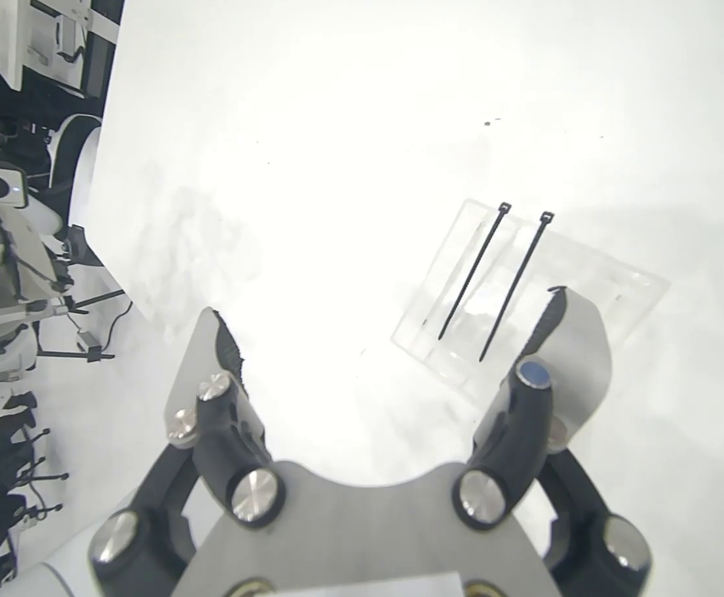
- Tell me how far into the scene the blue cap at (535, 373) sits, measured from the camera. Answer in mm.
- Roughly 66 mm from the viewpoint.
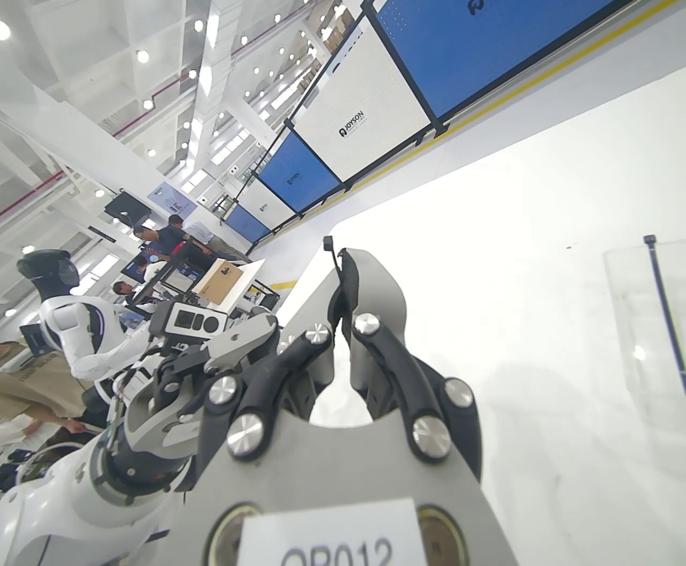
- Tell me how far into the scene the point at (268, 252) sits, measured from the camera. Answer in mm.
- Roughly 4163 mm from the viewpoint.
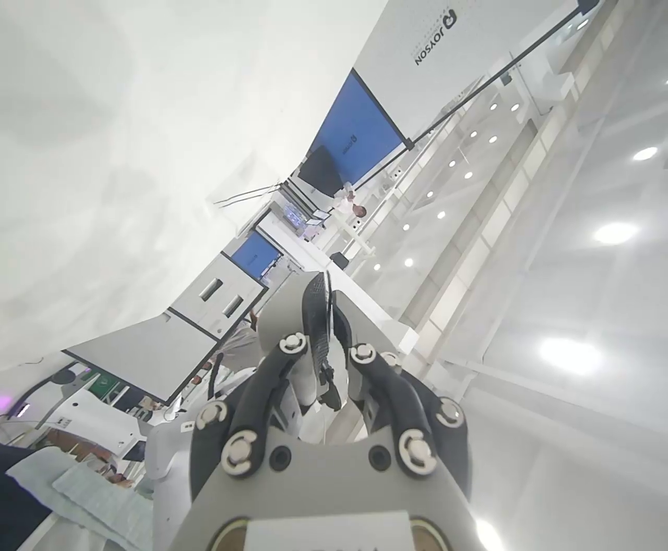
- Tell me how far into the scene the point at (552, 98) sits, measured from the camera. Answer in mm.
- Roughly 3303 mm from the viewpoint.
